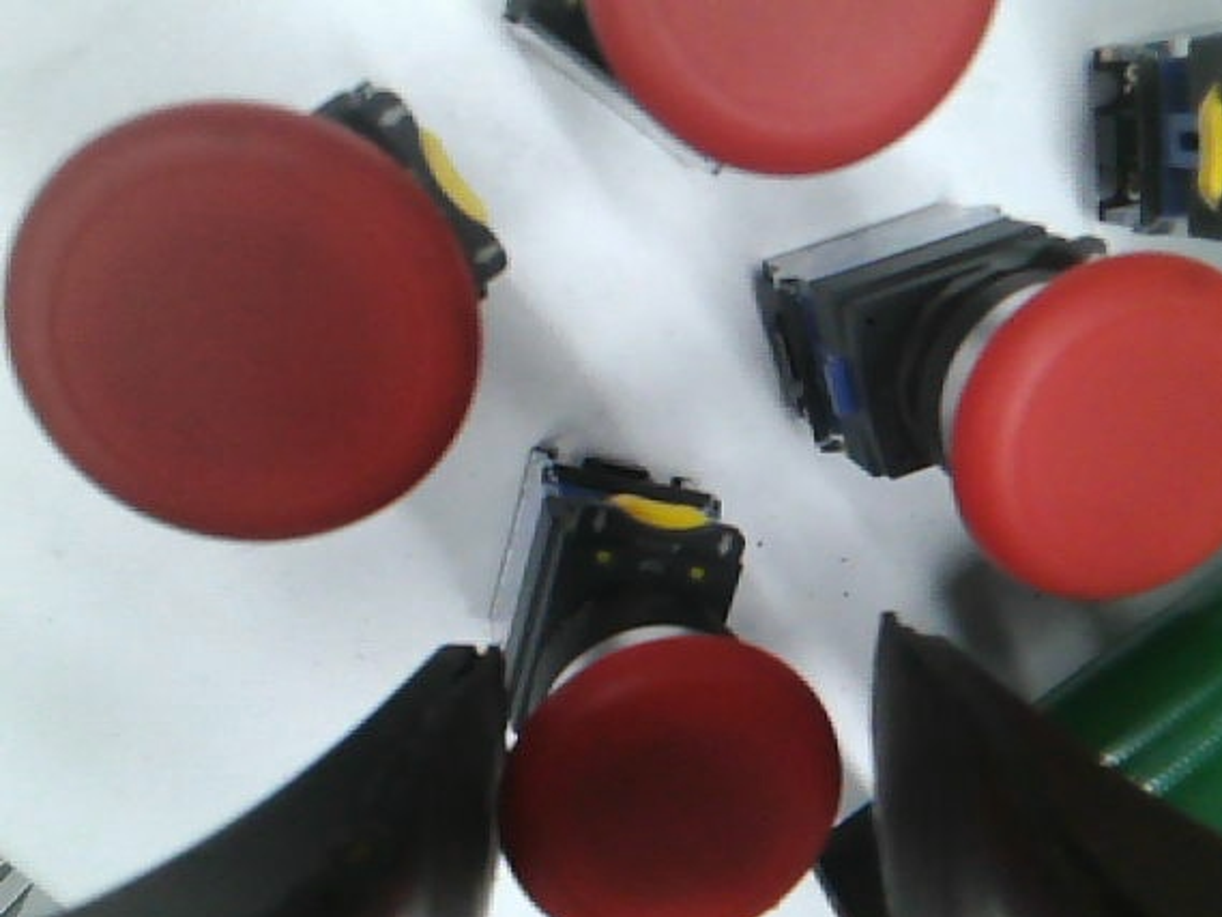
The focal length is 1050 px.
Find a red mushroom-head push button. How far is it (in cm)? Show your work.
Position in the image: (671, 795)
Edges: (514, 870), (825, 715)
Size in the image = √((825 − 514)² + (870 − 715)²) = 347 px
Actual size ≈ 3.8 cm
Distance from the camera = focal length × actual size / size in the image = 1050 × 3.8 / 347 = 11.5 cm
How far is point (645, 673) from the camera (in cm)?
11.1
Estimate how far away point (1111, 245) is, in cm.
19.1
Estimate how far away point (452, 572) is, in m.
0.18
